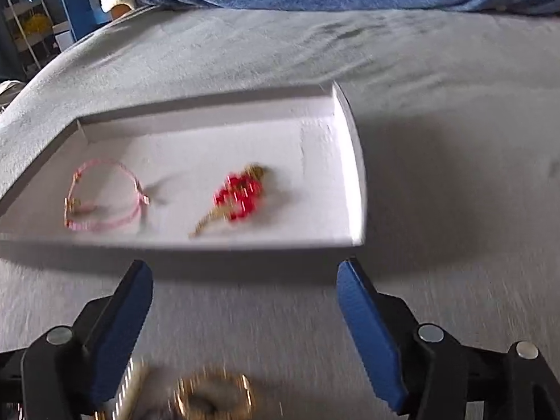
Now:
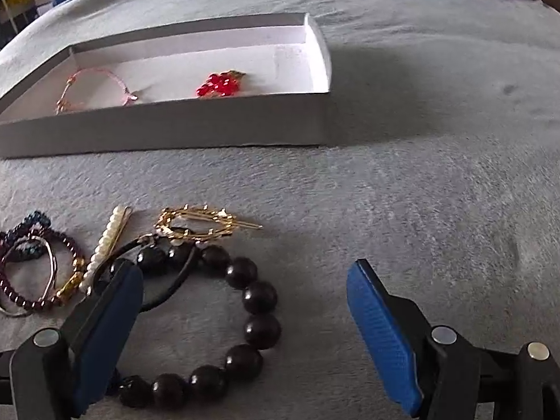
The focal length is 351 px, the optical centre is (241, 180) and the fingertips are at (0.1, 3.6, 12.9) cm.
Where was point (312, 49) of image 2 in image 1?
[343, 134]
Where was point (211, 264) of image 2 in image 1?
out of view
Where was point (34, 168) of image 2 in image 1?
[46, 284]
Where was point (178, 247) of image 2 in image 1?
out of view
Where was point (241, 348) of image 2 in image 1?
out of view
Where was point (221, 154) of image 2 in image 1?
[242, 292]
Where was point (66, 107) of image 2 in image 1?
[75, 207]
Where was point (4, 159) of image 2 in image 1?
[15, 262]
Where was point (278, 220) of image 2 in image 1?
[300, 386]
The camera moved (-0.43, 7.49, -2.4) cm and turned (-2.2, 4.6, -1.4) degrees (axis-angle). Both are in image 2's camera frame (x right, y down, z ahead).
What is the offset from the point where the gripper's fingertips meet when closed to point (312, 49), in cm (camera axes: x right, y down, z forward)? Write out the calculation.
Match in image 1: (343, 134)
Lens distortion: too large to triangulate
Estimated depth ~ 30.5 cm
Right of the camera ~ 6.6 cm
Down from the camera ~ -12.2 cm
From the fingertips = (right, down, depth) - fingertips = (6.6, -12.2, 30.5) - (0.1, 3.6, 12.9) = (6.5, -15.8, 17.6) cm
Between the fingers? no
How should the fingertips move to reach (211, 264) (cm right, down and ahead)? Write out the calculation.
Match in image 1: out of view, so can't triangulate
Estimated depth ~ 15.1 cm
Right of the camera = (x - centre x) * depth / focal length = (211 - 241) * 15.1 / 351 = -1.3 cm
Down from the camera = (y - centre y) * depth / focal length = (264 - 180) * 15.1 / 351 = 3.6 cm
From the fingertips = (right, down, depth) - fingertips = (-1.3, 3.6, 15.1) - (0.1, 3.6, 12.9) = (-1.4, 0.0, 2.2) cm
Between the fingers? no
